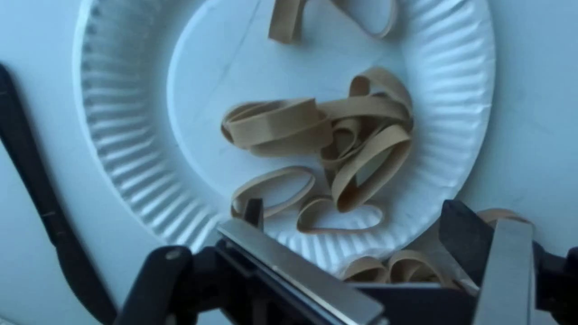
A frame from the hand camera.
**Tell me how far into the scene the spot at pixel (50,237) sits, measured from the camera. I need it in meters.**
0.211 meters.

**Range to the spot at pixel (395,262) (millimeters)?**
211 millimeters.

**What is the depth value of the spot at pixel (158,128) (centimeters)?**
19.5 centimeters.

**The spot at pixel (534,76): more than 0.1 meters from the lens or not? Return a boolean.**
True

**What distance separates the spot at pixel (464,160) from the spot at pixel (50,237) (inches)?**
10.3 inches.

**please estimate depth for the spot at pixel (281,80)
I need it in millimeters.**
190 millimeters.

